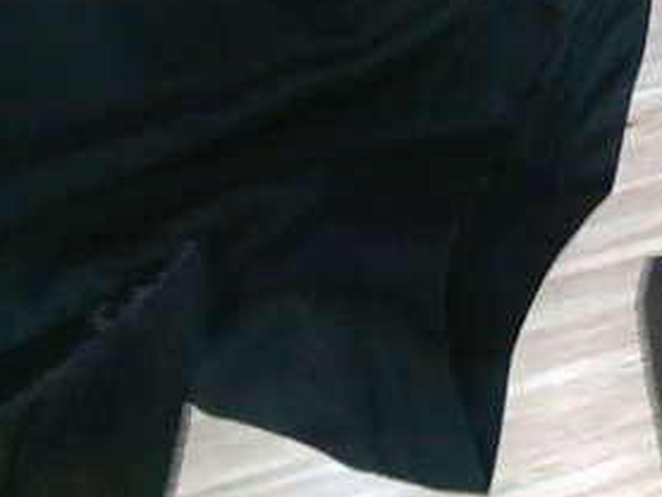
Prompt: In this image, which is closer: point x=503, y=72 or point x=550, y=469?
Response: point x=503, y=72

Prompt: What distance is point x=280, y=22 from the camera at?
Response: 6.3 inches

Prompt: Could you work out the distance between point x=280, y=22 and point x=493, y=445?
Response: 4.1 inches

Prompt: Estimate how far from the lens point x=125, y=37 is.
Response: 6.1 inches

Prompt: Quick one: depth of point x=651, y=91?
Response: 7.0 inches

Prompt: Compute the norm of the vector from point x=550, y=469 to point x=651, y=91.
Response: 3.7 inches

